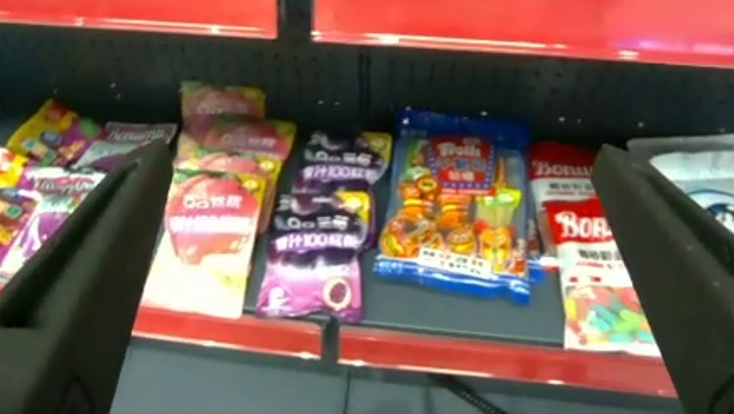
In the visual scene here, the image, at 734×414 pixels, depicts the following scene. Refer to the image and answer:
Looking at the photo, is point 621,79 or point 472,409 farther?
point 472,409

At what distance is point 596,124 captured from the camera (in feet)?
2.26

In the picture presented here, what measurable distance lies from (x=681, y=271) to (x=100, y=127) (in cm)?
73.8

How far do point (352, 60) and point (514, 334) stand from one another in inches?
13.88

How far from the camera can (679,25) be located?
0.761 ft

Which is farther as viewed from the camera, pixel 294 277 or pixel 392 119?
pixel 392 119

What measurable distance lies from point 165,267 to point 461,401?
0.54m

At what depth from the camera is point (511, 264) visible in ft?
1.86

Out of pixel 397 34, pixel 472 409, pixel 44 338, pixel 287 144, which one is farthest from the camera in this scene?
pixel 472 409

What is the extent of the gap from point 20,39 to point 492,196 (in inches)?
24.17

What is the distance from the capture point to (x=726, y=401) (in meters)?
0.09

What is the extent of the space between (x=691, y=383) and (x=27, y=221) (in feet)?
2.25

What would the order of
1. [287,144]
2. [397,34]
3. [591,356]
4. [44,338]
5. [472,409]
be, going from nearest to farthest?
[44,338], [397,34], [591,356], [287,144], [472,409]

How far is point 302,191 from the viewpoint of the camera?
638 mm

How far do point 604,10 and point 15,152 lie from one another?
685 mm

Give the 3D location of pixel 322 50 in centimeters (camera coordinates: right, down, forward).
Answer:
(-5.1, -18.4, 63.8)

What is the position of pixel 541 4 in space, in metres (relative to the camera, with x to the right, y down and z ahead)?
(0.075, -0.087, 0.232)

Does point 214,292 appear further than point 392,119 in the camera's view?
No

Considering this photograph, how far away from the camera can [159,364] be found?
907 millimetres

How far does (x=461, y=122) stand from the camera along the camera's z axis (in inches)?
26.27

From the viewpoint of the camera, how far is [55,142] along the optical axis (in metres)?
0.67

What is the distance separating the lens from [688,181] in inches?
23.77

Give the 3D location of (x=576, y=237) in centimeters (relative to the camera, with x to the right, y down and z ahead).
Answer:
(21.9, 3.2, 58.0)
